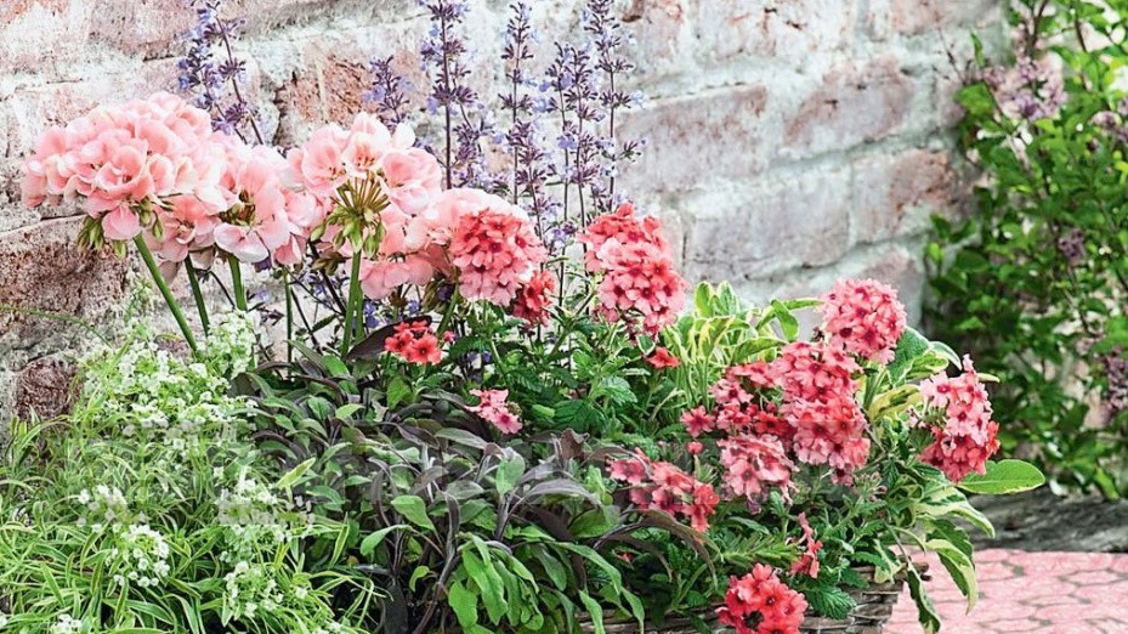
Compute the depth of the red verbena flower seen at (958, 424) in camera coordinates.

5.4 feet

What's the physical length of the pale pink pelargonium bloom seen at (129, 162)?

0.4 feet

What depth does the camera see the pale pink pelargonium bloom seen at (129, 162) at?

5.2 feet

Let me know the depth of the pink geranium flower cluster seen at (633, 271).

5.4 feet

